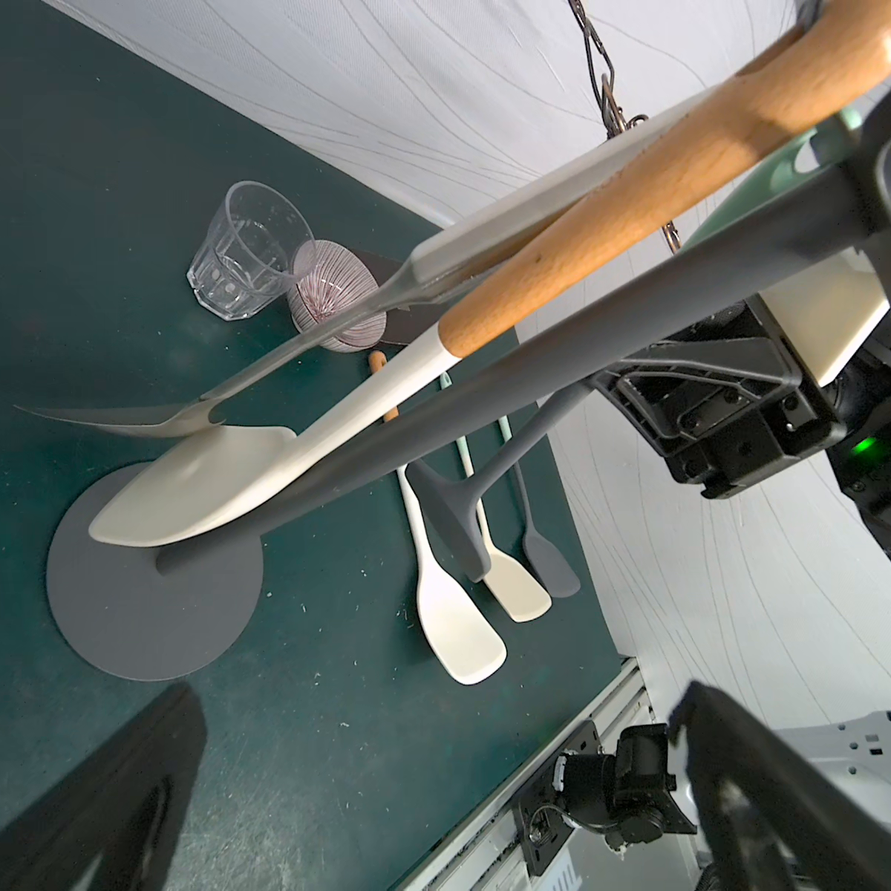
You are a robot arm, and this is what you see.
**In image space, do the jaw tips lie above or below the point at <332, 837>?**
above

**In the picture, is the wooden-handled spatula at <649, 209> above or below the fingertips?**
above

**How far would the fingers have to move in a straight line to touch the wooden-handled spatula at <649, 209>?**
12 cm

